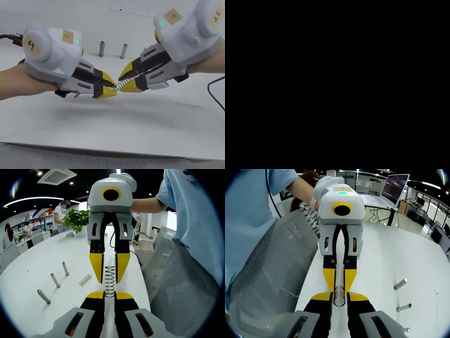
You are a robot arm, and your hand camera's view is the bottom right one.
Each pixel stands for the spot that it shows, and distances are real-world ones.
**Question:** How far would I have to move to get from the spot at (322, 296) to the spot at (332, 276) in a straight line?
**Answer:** 4.6 centimetres

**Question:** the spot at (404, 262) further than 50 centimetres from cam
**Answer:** no

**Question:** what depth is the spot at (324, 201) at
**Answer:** 9.7 centimetres

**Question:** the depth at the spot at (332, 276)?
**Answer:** 13.4 centimetres

